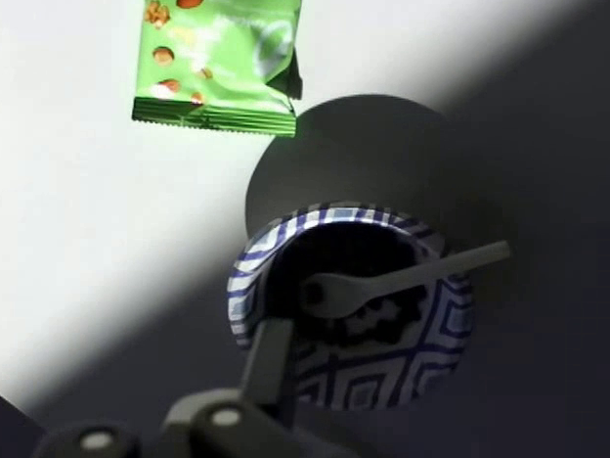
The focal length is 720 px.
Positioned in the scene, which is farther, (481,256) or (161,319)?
(161,319)

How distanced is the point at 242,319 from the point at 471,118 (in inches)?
7.23

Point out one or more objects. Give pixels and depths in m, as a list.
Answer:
- patterned bowl (360, 382): 0.475 m
- white spoon (404, 275): 0.429 m

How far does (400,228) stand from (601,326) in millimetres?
162

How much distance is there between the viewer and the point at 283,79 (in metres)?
0.408

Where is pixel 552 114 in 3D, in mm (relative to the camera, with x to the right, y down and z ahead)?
(141, -64, 404)

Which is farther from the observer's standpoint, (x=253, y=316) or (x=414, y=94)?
(x=253, y=316)

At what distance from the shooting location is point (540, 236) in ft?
1.432

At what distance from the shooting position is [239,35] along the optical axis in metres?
0.392

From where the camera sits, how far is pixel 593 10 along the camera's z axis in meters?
0.377

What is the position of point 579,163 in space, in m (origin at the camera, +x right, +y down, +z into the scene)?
(0.161, -0.038, 0.414)

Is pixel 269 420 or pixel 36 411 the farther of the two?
pixel 36 411

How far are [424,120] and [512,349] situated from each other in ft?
0.563

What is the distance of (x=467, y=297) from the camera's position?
42.7cm

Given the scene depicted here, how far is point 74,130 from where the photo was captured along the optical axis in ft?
1.449

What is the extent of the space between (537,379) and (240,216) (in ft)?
0.758

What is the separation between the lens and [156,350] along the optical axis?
1.666ft

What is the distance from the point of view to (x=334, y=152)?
42.9 centimetres
